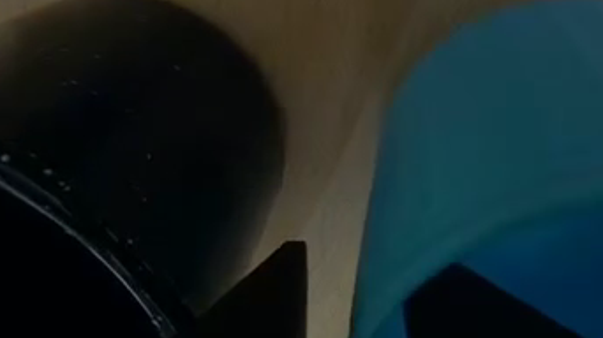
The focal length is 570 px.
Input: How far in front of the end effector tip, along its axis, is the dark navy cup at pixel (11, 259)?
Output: 0.040 m
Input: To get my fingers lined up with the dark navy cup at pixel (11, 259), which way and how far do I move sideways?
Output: 0.092 m to the left
